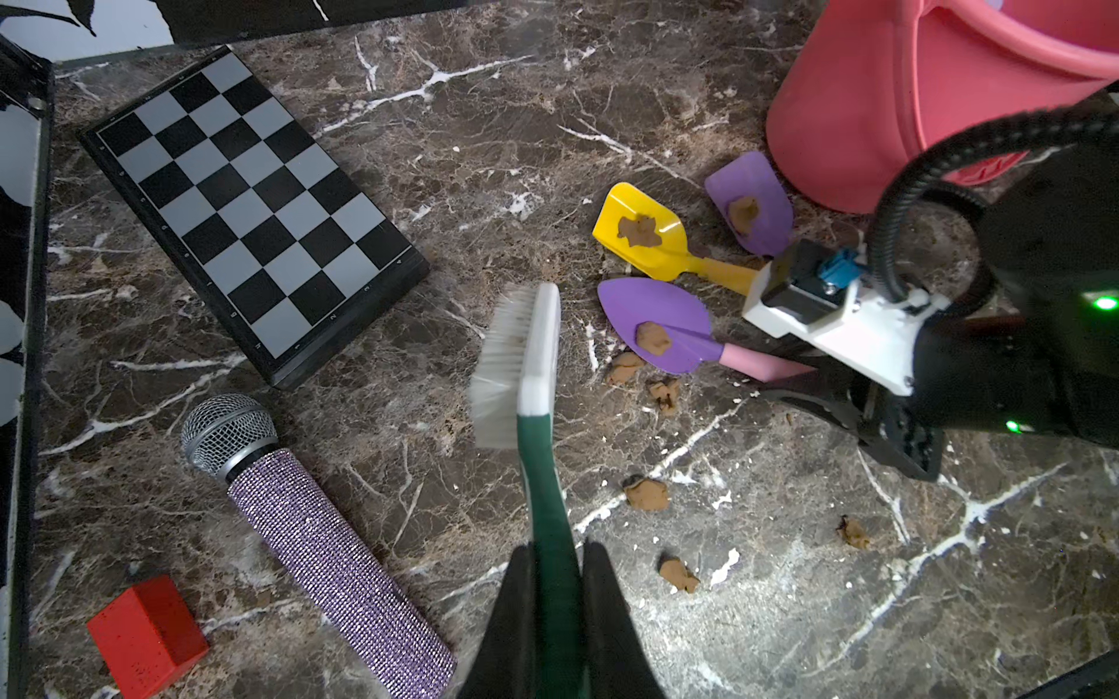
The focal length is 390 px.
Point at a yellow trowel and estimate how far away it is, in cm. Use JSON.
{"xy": [650, 243], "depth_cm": 35.2}
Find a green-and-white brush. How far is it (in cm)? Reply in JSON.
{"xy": [514, 374], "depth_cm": 13.1}
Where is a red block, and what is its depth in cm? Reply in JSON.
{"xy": [149, 639], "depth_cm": 23.6}
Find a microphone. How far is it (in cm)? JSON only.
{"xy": [231, 445], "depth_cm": 25.4}
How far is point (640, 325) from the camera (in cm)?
31.9
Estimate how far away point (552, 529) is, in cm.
9.1
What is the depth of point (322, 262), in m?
0.308
